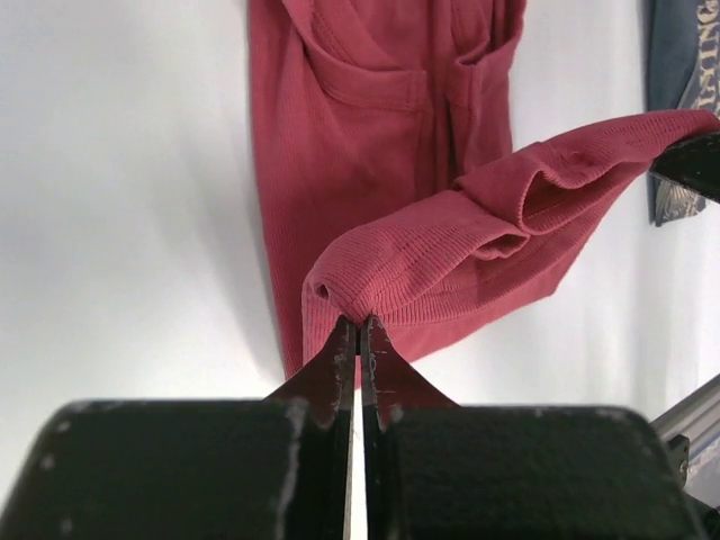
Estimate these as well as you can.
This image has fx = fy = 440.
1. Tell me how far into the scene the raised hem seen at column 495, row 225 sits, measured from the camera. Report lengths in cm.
About 16.6 cm.
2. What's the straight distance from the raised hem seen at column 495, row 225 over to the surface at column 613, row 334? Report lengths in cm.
About 30.7 cm.
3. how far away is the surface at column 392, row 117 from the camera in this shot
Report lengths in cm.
About 23.9 cm.
